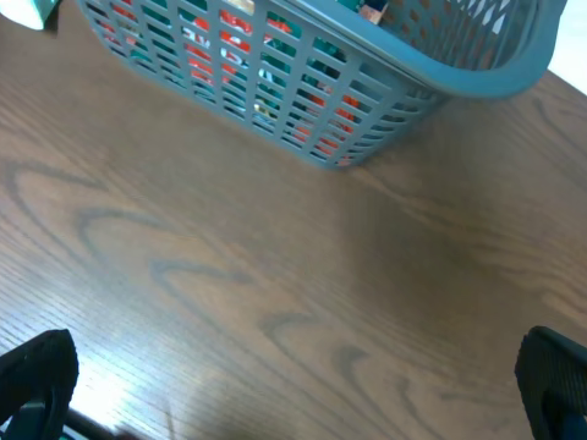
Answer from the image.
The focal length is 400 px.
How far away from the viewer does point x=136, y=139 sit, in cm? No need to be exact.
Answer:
47 centimeters
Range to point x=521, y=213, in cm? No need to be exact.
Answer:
54 centimeters
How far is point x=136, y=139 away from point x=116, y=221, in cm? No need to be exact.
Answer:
10 centimeters
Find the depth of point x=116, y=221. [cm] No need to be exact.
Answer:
44 centimeters
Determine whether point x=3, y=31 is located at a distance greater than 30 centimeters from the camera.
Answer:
yes
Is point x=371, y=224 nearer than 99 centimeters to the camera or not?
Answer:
yes
